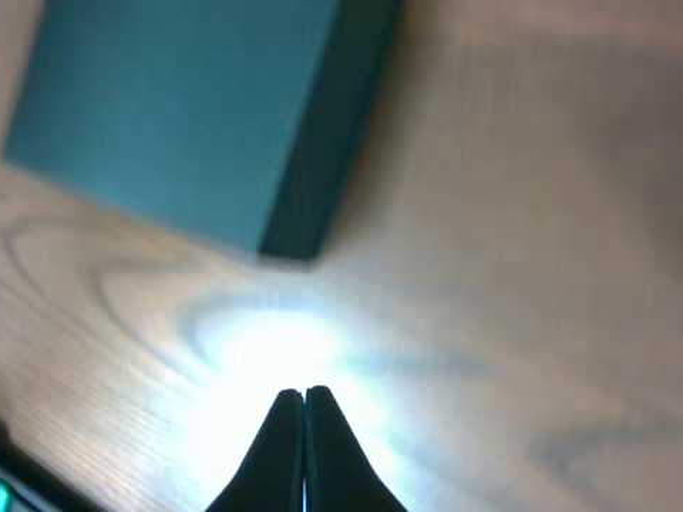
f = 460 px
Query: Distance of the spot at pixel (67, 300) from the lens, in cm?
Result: 35.6 centimetres
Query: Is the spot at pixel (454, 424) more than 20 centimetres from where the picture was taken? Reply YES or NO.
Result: YES
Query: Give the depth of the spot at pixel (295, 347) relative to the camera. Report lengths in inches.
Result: 11.6 inches
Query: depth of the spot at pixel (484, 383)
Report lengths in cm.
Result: 26.1 centimetres
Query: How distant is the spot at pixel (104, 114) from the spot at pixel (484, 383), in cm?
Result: 26.1 centimetres
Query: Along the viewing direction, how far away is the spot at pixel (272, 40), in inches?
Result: 8.7 inches
